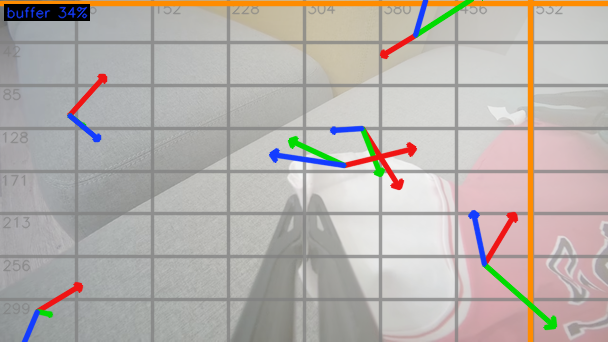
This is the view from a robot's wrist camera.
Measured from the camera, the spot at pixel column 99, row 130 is 32.5 cm away.
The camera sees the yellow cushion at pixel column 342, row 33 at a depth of 48.8 cm.
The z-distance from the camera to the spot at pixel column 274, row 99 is 43.3 cm.
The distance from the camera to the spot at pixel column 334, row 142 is 27.1 cm.
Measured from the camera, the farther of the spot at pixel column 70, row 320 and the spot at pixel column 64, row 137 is the spot at pixel column 64, row 137.
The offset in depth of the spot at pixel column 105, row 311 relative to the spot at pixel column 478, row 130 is -11.8 cm.
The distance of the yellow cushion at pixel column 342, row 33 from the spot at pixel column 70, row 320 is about 58.9 cm.
